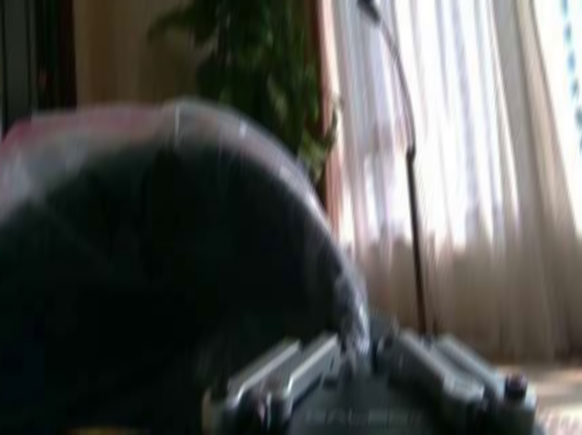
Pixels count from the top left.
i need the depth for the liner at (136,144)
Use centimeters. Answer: 22
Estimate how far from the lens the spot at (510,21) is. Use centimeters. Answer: 196
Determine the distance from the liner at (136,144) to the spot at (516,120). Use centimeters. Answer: 209
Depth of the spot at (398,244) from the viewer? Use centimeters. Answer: 235
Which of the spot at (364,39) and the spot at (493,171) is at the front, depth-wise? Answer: spot at (493,171)
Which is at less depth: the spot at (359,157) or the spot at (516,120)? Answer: spot at (516,120)
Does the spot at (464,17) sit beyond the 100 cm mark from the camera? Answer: Yep
